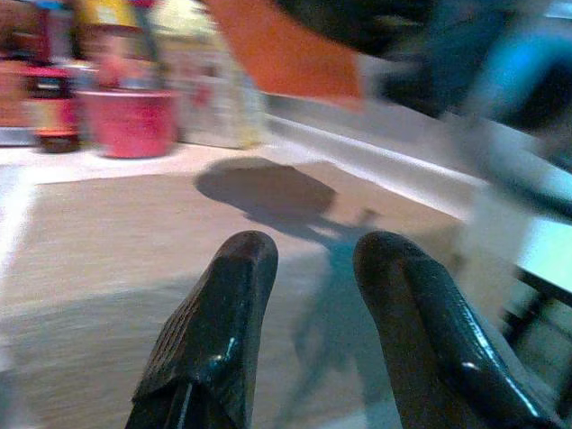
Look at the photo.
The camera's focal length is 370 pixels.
(1) Range to point (24,278) (meters)? A rough figure will do. Answer in a sentence.
Solution: The z-distance from the camera to point (24,278) is 0.20m.
(2) Depth estimate for point (235,243), please. Measure in meters. A rough figure will do. Answer in a sentence.
Solution: The z-distance from the camera to point (235,243) is 0.09m.
(3) Checking: how far is point (449,232) from my camera right now (meters)? A rough figure will do. Answer in a sentence.
Solution: The z-distance from the camera to point (449,232) is 0.31m.
(4) Camera distance of point (337,192) (meters)? A rough figure will do. Answer in a sentence.
Solution: The picture puts point (337,192) at a depth of 0.34m.
(5) Of the two, point (52,296) and point (416,183), which one is farther back? Answer in a sentence.
Solution: Of point (52,296) and point (416,183), the one with the larger depth is point (416,183).
(6) Along the viewing direction, how far away is point (37,412) (meters)? A rough figure will do. Answer in a sentence.
Solution: In camera coordinates, point (37,412) has a depth of 0.20m.
